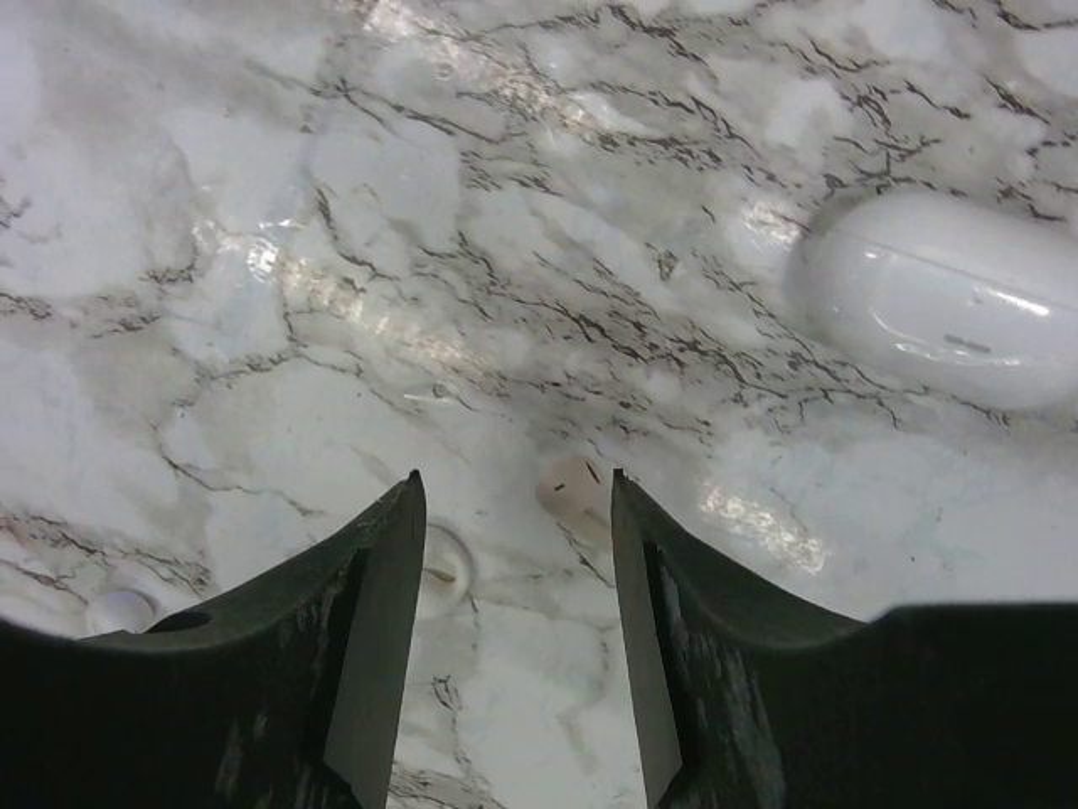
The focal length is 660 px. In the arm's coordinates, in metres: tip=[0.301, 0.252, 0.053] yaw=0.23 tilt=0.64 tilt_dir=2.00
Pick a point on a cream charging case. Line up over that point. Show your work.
Cream charging case: at (949, 294)
Spot straight below the gripper: (542, 444)
Error right in the image ≈ 0.090 m
Error up in the image ≈ 0.044 m
Image right, in the arm's axes = (cos(yaw), sin(yaw)) = (cos(0.23), sin(0.23)) = (0.974, 0.228)
Image up, in the arm's axes = (-sin(yaw), cos(yaw)) = (-0.228, 0.974)
Move = error right × image right + error up × image up = 0.090 × (0.974, 0.228) + 0.044 × (-0.228, 0.974) = (0.078, 0.063) m
Target = tip + move = (0.301, 0.252) + (0.078, 0.063) = (0.379, 0.315) m
Distance to move = √(0.078² + 0.063²) = 0.100 m
Lined up before the move (within 0.02 m)? 0.100 ≥ 0.02, so no
